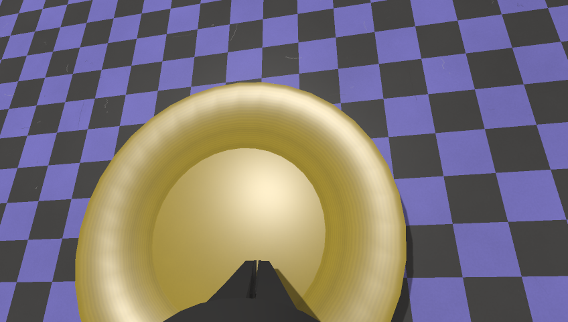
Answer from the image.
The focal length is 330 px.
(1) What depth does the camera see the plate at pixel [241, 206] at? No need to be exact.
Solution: 18 centimetres.
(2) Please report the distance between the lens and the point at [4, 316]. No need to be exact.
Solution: 19 centimetres.
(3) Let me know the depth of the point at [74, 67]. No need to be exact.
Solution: 25 centimetres.
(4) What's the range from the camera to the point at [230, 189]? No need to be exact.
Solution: 18 centimetres.
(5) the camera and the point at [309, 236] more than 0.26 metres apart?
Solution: No.
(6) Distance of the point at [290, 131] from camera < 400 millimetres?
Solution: Yes.
